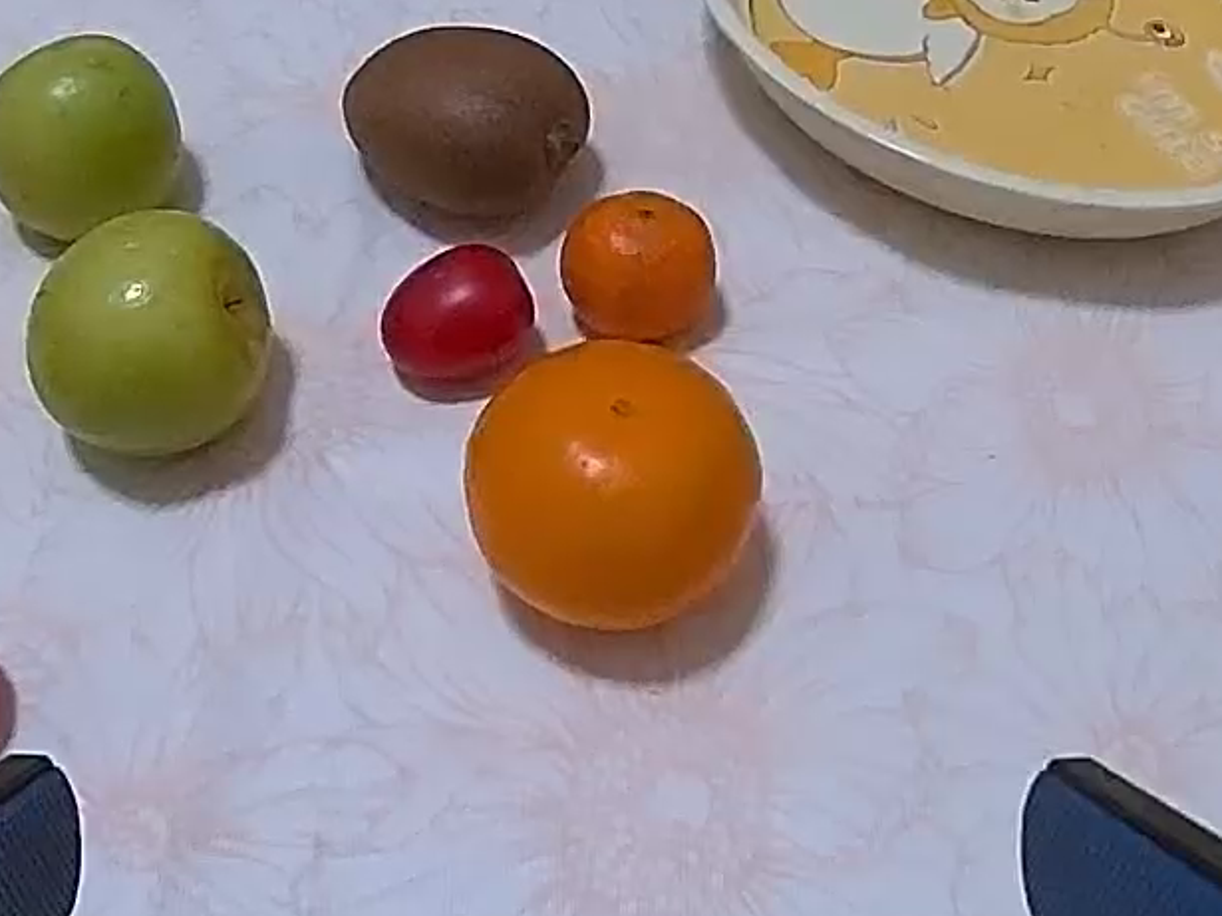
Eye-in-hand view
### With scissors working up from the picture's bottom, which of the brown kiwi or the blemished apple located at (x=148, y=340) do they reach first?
The blemished apple

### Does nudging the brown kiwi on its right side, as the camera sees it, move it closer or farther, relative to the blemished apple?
Closer

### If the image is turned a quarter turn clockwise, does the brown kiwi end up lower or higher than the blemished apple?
Lower

